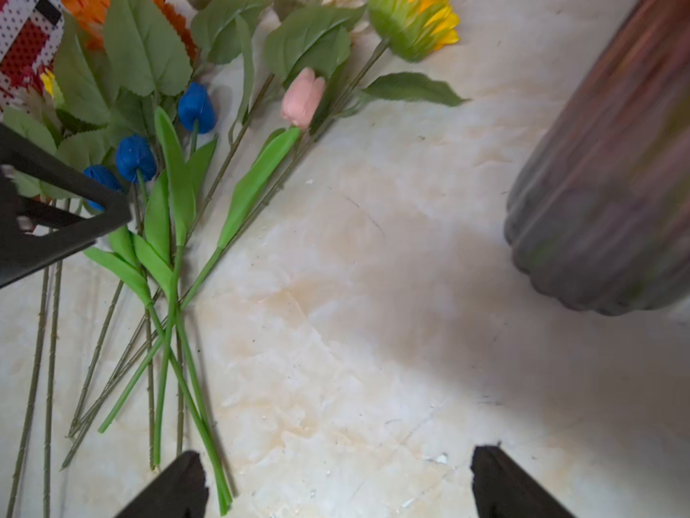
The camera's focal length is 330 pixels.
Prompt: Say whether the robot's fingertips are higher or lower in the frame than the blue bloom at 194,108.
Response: Lower.

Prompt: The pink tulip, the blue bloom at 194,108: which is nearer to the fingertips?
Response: The pink tulip.

